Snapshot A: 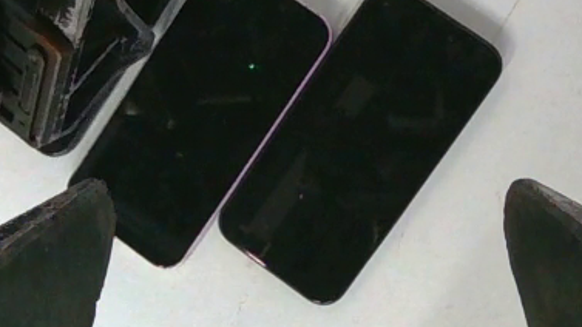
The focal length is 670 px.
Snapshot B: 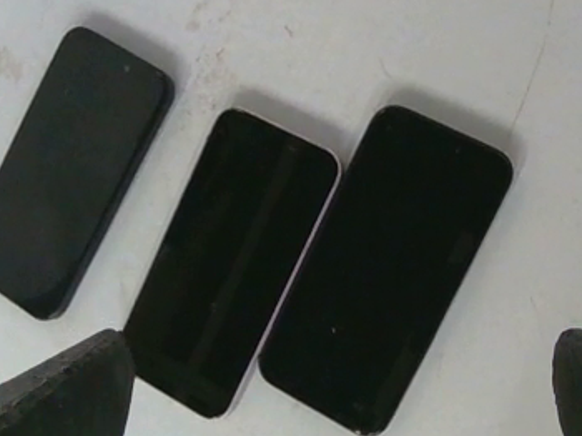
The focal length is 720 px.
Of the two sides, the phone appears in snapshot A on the right.
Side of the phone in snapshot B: left.
